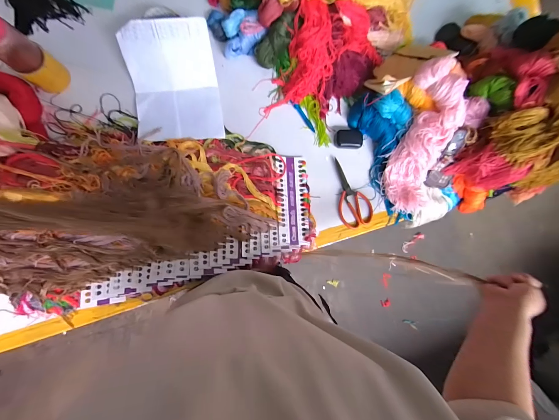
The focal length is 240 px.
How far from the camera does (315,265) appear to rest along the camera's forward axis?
1.362 m

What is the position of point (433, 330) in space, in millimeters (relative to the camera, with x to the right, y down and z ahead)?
(848, 663, 1321)

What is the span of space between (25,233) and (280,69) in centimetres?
74.5

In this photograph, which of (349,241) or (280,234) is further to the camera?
(349,241)

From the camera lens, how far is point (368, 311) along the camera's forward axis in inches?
55.55

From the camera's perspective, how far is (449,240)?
134.6 centimetres

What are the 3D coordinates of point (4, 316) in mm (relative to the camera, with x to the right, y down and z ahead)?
(-646, 250, 565)

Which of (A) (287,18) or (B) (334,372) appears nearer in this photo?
(B) (334,372)

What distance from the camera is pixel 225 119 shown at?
0.654 metres

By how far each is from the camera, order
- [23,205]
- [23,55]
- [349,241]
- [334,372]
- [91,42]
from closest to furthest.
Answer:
[334,372] → [23,205] → [23,55] → [91,42] → [349,241]

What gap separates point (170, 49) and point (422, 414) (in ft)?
2.592

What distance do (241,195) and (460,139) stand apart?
1.938 ft

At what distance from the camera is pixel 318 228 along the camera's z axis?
67.3 cm

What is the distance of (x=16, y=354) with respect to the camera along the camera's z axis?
1.120 metres

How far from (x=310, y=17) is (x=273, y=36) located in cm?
10.2

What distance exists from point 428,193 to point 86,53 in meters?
1.010

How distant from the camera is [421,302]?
1335mm

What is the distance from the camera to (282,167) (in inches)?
25.95

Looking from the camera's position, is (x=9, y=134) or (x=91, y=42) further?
(x=91, y=42)

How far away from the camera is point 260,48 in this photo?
2.097 ft

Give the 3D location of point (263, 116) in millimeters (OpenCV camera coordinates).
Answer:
(-44, -263, 675)

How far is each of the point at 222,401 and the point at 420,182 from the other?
0.700 metres

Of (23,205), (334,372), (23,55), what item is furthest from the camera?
(23,55)
